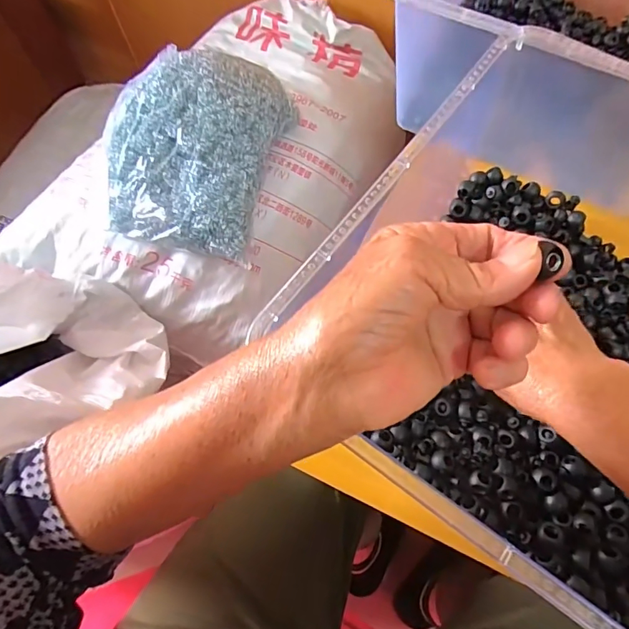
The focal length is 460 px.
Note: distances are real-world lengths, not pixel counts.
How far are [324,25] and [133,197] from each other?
38.3 cm

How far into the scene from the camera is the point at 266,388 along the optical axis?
0.181 m

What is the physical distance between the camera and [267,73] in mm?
517

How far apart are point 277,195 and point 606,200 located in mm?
330

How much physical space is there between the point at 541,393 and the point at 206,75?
1.475 feet

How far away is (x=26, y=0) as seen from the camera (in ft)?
3.062

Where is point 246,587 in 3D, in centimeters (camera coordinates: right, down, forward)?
(-5.8, 23.2, 38.7)

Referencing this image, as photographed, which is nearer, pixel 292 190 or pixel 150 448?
pixel 150 448

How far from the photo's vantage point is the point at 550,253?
0.183 m

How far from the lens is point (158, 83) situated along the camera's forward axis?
0.486 m

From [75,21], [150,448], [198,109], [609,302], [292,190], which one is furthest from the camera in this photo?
[75,21]

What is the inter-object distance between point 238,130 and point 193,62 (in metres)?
0.104

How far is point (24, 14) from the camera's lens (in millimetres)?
938

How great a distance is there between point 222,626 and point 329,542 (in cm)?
10.7

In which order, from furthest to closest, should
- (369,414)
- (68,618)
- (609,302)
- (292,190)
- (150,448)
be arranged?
(292,190) > (609,302) > (68,618) > (150,448) > (369,414)

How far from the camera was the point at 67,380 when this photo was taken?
0.447 m

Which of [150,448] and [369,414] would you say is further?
[150,448]

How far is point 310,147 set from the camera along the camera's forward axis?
562mm

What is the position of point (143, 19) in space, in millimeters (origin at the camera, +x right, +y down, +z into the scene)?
(-364, -627, 968)

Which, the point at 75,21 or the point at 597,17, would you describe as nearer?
the point at 597,17

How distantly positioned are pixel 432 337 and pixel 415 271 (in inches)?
1.92

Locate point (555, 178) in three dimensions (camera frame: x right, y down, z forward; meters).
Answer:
(0.228, -0.129, 0.430)

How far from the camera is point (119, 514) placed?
8.42 inches
